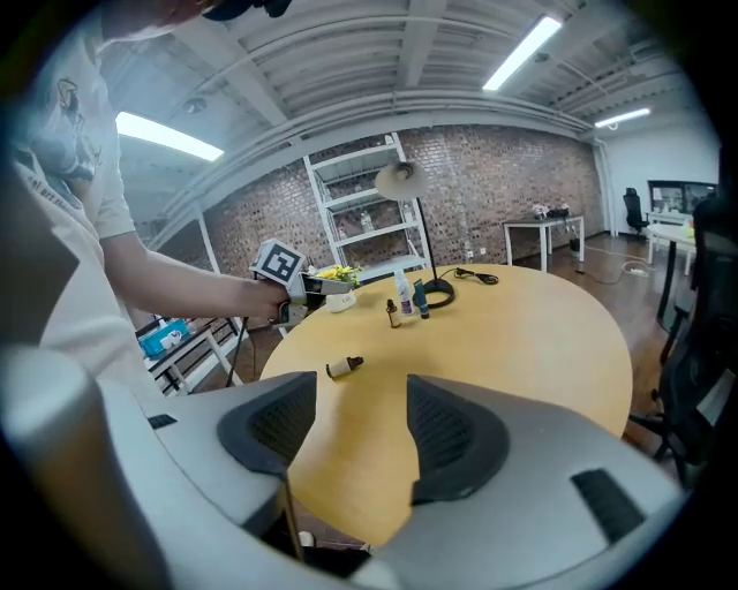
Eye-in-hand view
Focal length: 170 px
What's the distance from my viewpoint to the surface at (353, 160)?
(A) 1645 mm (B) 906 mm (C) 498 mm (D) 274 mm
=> A
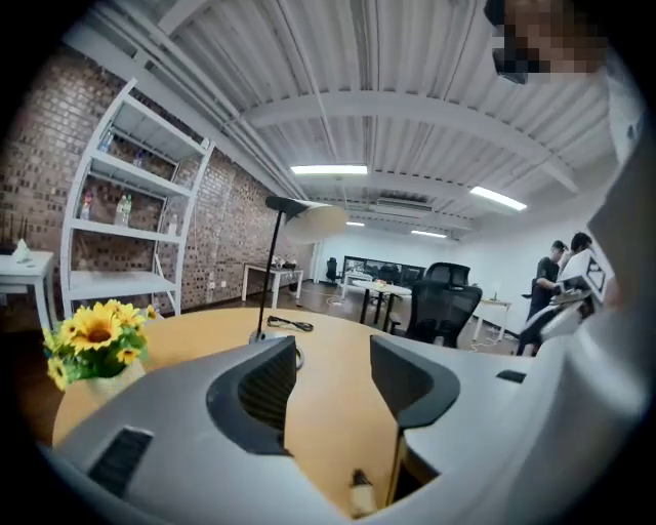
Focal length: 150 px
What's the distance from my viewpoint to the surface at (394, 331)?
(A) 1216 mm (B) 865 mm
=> A
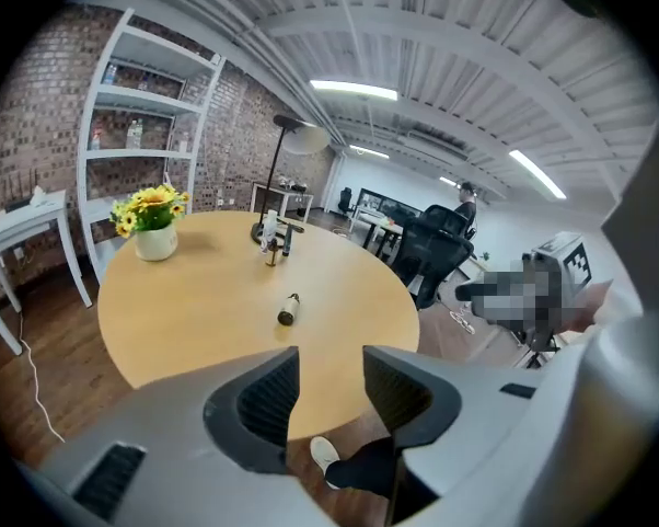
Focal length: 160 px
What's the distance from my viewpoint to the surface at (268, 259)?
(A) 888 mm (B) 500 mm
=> B
